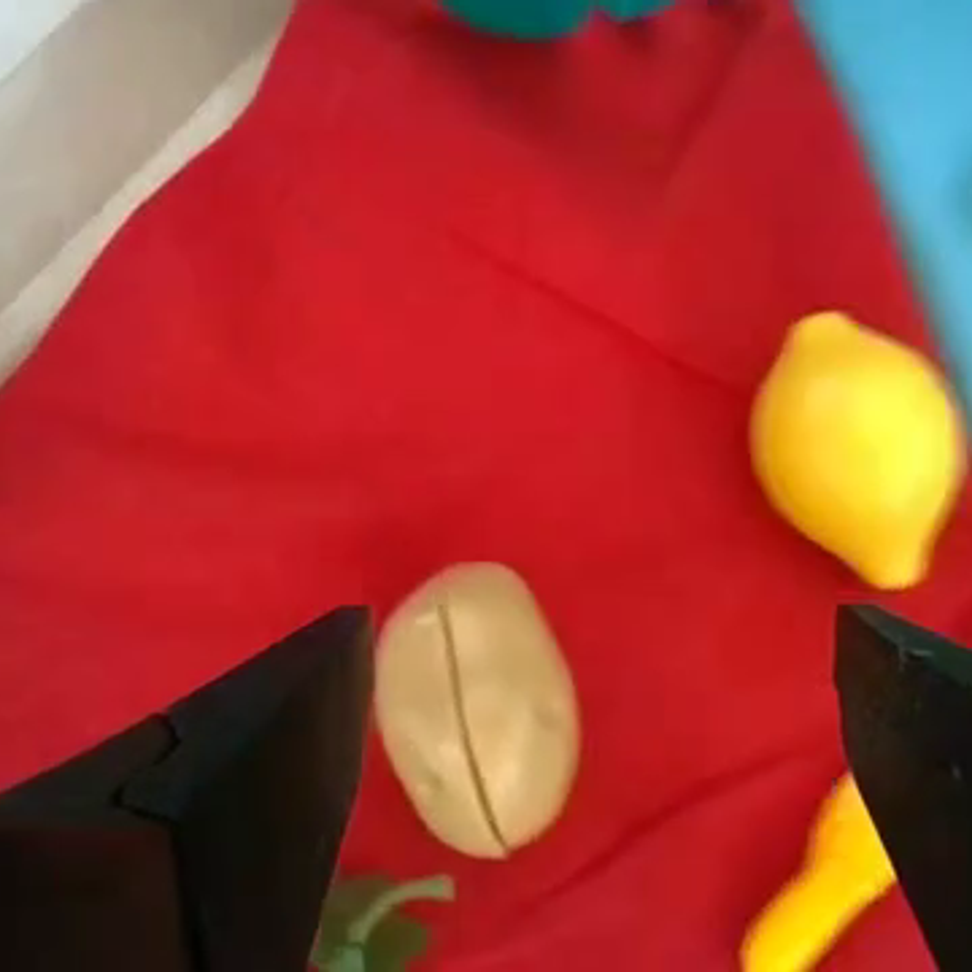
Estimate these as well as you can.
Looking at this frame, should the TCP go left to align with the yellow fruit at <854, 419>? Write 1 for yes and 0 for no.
0
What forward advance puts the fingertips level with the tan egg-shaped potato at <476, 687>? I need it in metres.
About 0.041 m along the axis.
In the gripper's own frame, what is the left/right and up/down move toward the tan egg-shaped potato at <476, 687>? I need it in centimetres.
Go 1.4 cm to the left and 3.2 cm down.
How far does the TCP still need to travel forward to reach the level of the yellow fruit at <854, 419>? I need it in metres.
0.083 m ahead.
